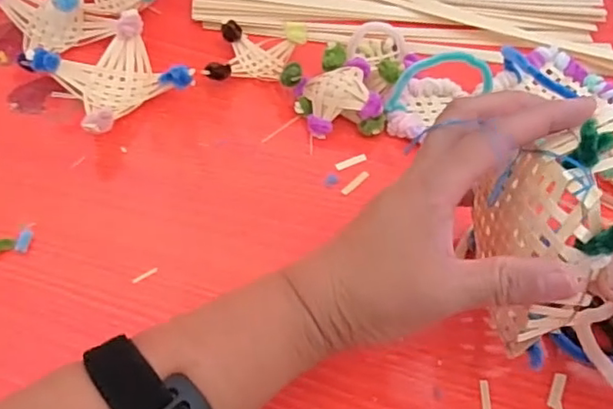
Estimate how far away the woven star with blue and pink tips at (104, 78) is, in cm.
41.5
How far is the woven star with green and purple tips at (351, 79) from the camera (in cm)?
42.2
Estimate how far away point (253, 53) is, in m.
0.432
